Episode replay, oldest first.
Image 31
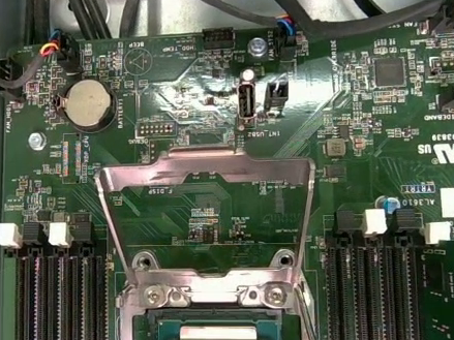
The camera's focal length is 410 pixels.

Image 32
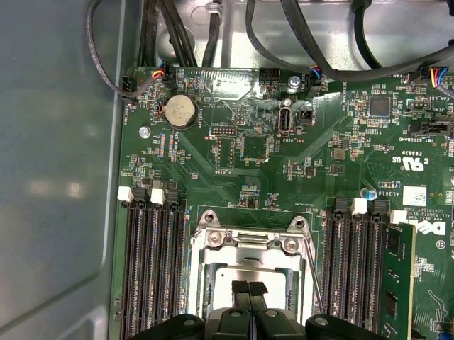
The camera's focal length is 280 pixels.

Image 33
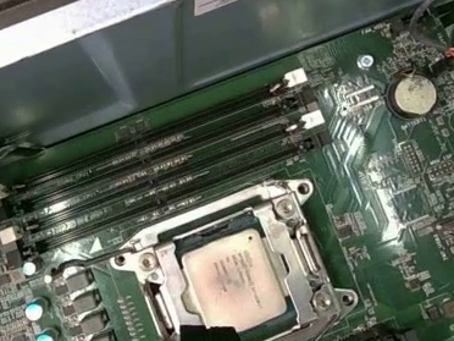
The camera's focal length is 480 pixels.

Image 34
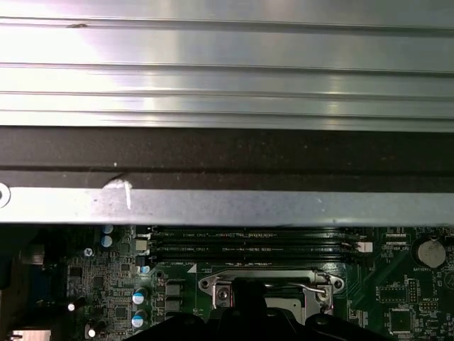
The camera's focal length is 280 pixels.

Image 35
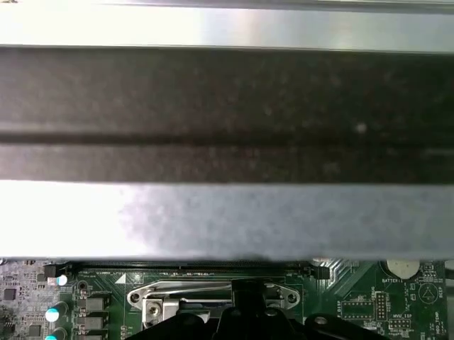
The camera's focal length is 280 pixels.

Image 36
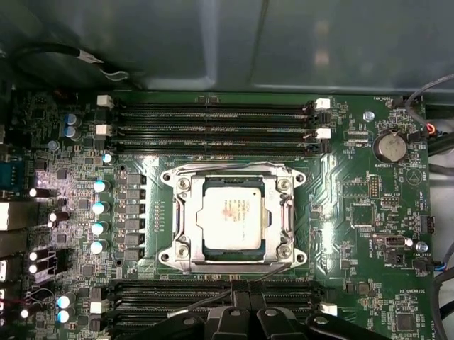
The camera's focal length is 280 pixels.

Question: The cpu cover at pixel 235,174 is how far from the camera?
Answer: 19.8 centimetres

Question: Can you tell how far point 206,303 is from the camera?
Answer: 18.8 centimetres

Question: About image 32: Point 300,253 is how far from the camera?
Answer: 16.7 centimetres

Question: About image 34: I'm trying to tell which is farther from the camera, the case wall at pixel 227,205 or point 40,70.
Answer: point 40,70

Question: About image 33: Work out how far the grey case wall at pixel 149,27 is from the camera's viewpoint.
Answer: 12.6 centimetres

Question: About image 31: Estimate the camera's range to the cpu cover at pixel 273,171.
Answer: 16.5 centimetres

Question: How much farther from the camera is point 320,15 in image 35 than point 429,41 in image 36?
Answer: 6.5 centimetres

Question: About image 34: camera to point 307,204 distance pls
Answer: 5.4 centimetres

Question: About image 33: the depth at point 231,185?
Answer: 23.5 centimetres

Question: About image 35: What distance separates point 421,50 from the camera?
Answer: 20.6 centimetres

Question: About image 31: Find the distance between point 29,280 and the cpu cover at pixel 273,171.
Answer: 10.8 centimetres

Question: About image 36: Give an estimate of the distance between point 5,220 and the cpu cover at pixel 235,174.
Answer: 14.5 centimetres

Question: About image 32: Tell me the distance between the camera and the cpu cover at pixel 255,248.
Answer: 16.8 centimetres

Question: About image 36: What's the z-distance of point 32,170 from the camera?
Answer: 19.8 centimetres

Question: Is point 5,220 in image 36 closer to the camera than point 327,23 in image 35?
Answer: yes

